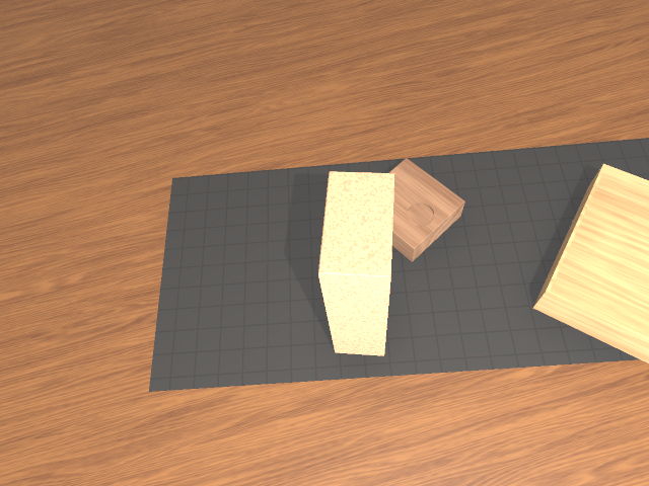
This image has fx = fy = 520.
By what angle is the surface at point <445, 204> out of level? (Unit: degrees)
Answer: 0
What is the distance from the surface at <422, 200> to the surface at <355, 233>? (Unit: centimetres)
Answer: 22.0
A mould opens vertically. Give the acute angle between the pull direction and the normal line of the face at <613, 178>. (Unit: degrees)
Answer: 90
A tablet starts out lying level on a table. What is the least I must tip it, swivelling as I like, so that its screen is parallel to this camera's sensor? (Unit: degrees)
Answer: 28
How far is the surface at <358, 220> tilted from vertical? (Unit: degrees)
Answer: 90
